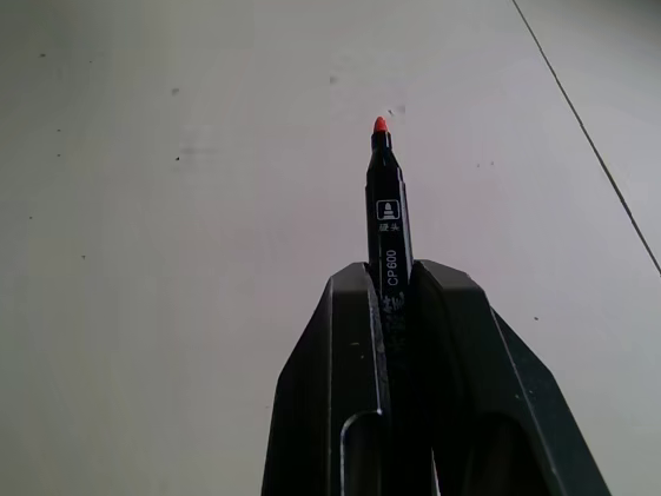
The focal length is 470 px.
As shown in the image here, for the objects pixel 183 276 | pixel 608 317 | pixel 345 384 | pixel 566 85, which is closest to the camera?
pixel 345 384

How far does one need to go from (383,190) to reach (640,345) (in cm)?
17.4

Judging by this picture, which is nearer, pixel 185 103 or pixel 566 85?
pixel 185 103

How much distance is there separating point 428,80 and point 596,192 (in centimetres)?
10.5

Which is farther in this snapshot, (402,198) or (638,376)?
(638,376)

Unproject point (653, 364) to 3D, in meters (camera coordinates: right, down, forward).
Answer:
(0.143, 0.052, 0.205)

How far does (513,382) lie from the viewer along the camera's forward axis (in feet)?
0.20

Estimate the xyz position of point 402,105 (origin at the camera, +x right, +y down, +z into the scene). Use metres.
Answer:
(0.036, -0.071, 0.233)

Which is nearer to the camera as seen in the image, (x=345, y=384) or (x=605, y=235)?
(x=345, y=384)

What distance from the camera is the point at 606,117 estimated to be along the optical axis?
269mm

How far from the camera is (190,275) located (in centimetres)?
16.8

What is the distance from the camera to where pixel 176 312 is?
0.16 m

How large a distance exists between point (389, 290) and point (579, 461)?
0.04 metres

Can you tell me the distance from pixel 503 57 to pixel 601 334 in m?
0.17

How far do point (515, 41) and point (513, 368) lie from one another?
0.896 feet

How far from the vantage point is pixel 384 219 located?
3.88 inches

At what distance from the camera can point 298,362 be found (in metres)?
0.07

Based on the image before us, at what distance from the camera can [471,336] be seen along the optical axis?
0.217 ft

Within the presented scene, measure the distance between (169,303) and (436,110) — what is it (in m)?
0.16

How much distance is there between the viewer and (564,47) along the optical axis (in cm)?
28.9

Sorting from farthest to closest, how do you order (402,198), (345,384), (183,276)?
(183,276) > (402,198) > (345,384)

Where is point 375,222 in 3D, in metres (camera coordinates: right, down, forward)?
(0.009, -0.005, 0.099)

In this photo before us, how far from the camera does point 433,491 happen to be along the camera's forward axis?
6.9 centimetres
